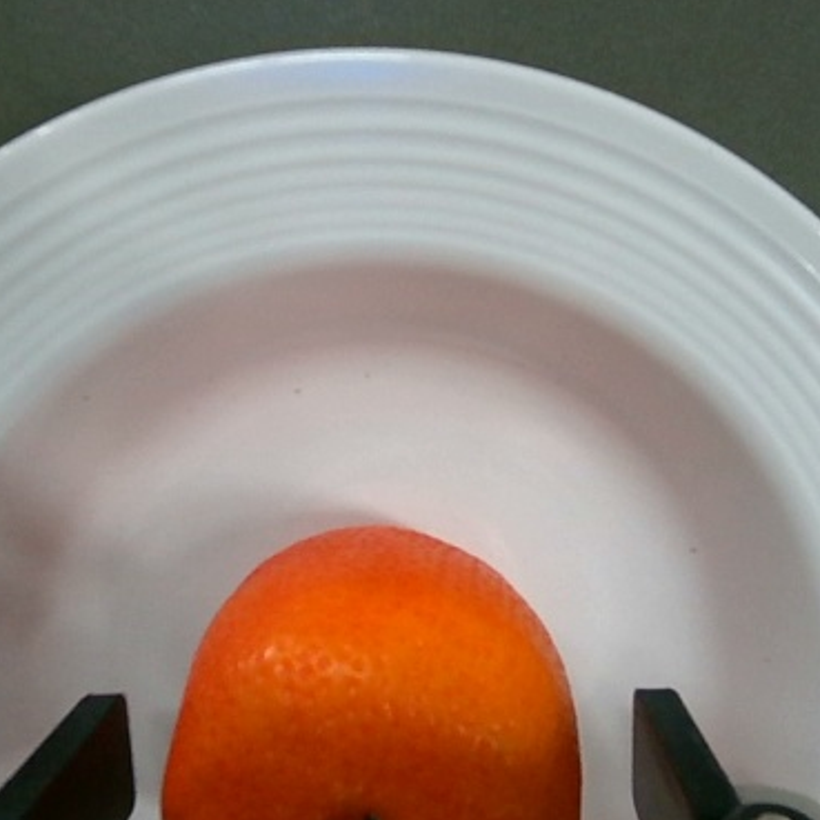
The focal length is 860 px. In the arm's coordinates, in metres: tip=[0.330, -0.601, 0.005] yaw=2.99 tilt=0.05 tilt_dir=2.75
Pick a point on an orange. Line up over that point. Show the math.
Orange: at (372, 741)
Where the gripper would land: (386, 748)
Error right in the image ≈ 0.000 m
Error up in the image ≈ 0.021 m
Image right, in the arm's axes = (cos(yaw), sin(yaw)) = (cos(2.99), sin(2.99)) = (-0.989, 0.151)
Image up, in the arm's axes = (-sin(yaw), cos(yaw)) = (-0.151, -0.989)
Move = error right × image right + error up × image up = 0.000 × (-0.989, 0.151) + 0.021 × (-0.151, -0.989) = (-0.003, -0.021) m
Goal = tip + move = (0.330, -0.601) + (-0.003, -0.021) = (0.327, -0.622) m
Distance to move = √((-0.003)² + (-0.021)²) = 0.021 m
Already lined up (within 0.02 m)? 0.021 ≥ 0.02, so no
